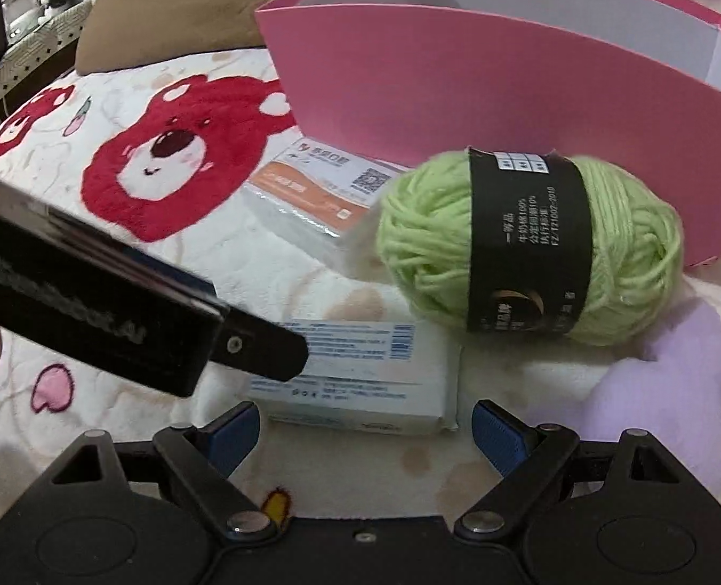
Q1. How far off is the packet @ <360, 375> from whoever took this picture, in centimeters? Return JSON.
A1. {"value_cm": 15.0}

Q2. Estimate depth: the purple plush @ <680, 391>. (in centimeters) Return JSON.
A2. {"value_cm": 10.8}

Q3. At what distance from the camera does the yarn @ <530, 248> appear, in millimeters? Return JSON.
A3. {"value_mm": 122}

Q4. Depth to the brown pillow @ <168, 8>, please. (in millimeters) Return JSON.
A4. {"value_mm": 408}

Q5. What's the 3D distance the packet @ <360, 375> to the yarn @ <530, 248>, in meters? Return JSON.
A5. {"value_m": 0.078}

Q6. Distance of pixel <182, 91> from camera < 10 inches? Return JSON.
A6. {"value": false}

